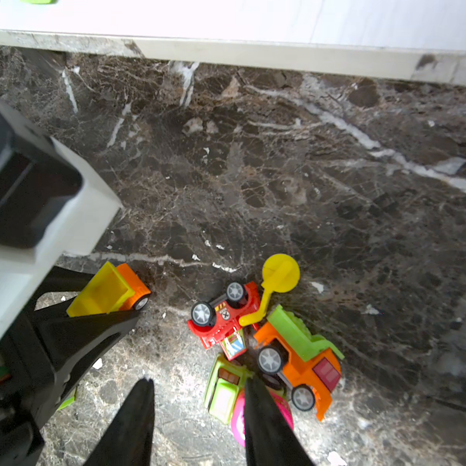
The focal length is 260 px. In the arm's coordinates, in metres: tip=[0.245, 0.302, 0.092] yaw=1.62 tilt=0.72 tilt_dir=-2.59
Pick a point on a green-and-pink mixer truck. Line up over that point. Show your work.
Green-and-pink mixer truck: pixel (223, 393)
Where the gripper would land: (236, 349)
Error right in the picture ≈ -0.005 m
Error up in the picture ≈ -0.020 m
Picture right, in the arm's axes = (cos(yaw), sin(yaw)) = (cos(1.62), sin(1.62)) = (-0.049, 0.999)
Picture up, in the arm's axes = (-sin(yaw), cos(yaw)) = (-0.999, -0.049)
Move = error right * picture right + error up * picture up = -0.005 * (-0.049, 0.999) + (-0.020) * (-0.999, -0.049) = (0.020, -0.004) m
Target = tip + move = (0.245, 0.302) + (0.020, -0.004) = (0.265, 0.298) m
Length of the move = sqrt(0.020^2 + (-0.004)^2) = 0.02040 m
Lined up before the move (within 0.02 m)? 0.02040 >= 0.02, so no
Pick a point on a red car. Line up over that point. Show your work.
Red car: pixel (223, 318)
Where the gripper would land: (236, 349)
Error right in the picture ≈ -0.005 m
Error up in the picture ≈ 0.017 m
Picture right, in the arm's axes = (cos(yaw), sin(yaw)) = (cos(1.62), sin(1.62)) = (-0.049, 0.999)
Picture up, in the arm's axes = (-sin(yaw), cos(yaw)) = (-0.999, -0.049)
Move = error right * picture right + error up * picture up = -0.005 * (-0.049, 0.999) + 0.017 * (-0.999, -0.049) = (-0.017, -0.006) m
Target = tip + move = (0.245, 0.302) + (-0.017, -0.006) = (0.228, 0.296) m
Length of the move = sqrt((-0.017)^2 + (-0.006)^2) = 0.018 m
Lined up before the move (within 0.02 m)? 0.018 < 0.02, so yes
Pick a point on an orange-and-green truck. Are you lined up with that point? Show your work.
Orange-and-green truck: pixel (298, 355)
Where the gripper would land: (236, 349)
Error right in the picture ≈ 0.033 m
Error up in the picture ≈ 0.001 m
Picture right, in the arm's axes = (cos(yaw), sin(yaw)) = (cos(1.62), sin(1.62)) = (-0.049, 0.999)
Picture up, in the arm's axes = (-sin(yaw), cos(yaw)) = (-0.999, -0.049)
Move = error right * picture right + error up * picture up = 0.033 * (-0.049, 0.999) + 0.001 * (-0.999, -0.049) = (-0.003, 0.033) m
Target = tip + move = (0.245, 0.302) + (-0.003, 0.033) = (0.242, 0.335) m
Length of the move = sqrt((-0.003)^2 + 0.033^2) = 0.033 m
Lined up (within 0.02 m)? 0.033 >= 0.02, so no
